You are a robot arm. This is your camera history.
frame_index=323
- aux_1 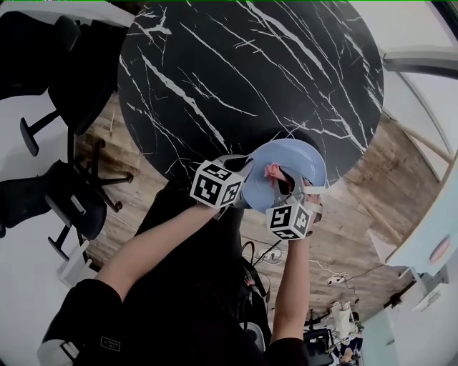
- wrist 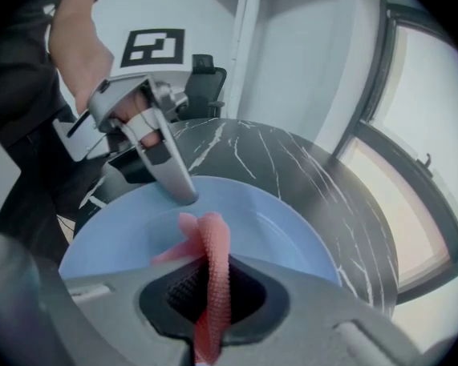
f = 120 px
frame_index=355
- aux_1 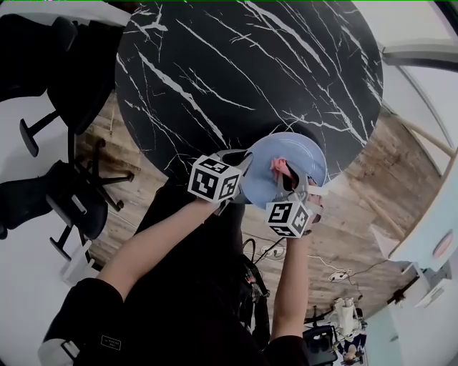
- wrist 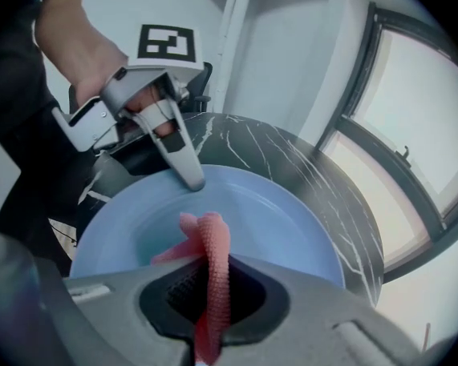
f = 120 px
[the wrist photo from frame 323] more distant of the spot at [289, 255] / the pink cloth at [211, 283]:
The spot at [289, 255].
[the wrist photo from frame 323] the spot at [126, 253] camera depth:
8 centimeters.
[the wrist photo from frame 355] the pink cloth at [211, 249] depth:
8 centimeters.
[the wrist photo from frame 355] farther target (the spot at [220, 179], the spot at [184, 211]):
The spot at [220, 179].
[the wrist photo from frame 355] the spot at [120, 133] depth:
9 centimeters.
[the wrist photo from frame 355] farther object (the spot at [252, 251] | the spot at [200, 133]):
The spot at [200, 133].
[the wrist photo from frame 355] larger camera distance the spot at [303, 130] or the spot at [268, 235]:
The spot at [303, 130].
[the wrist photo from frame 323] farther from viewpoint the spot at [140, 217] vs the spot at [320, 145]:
The spot at [320, 145].
